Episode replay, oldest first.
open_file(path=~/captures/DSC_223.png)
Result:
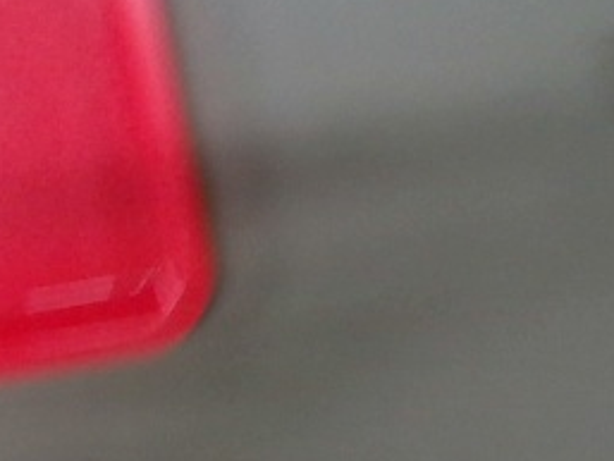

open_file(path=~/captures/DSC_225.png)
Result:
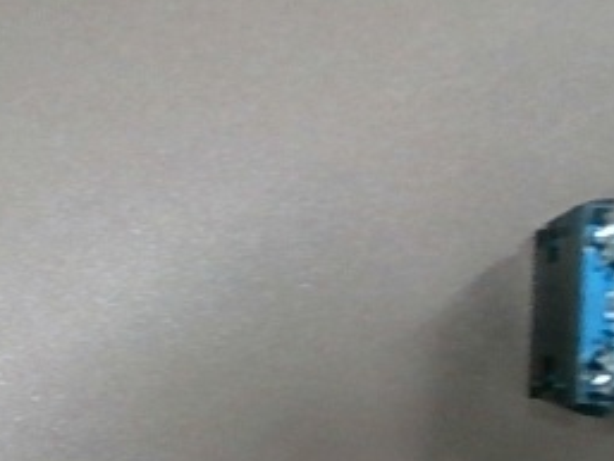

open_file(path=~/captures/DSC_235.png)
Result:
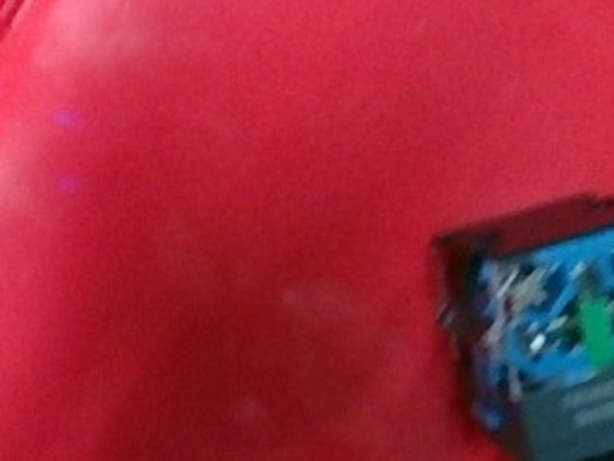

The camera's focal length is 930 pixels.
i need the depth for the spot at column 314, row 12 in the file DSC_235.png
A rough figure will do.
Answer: 17cm
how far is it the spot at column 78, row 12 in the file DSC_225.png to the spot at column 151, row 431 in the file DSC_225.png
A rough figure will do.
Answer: 8cm
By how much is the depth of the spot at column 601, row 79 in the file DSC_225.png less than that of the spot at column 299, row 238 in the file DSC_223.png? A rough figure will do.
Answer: 26cm
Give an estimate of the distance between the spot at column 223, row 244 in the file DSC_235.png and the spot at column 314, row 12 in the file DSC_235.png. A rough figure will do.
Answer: 4cm
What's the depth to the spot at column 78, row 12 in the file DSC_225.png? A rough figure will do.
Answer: 18cm
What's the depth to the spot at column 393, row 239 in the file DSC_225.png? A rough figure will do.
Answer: 18cm
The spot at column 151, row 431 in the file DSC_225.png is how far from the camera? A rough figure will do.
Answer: 17cm
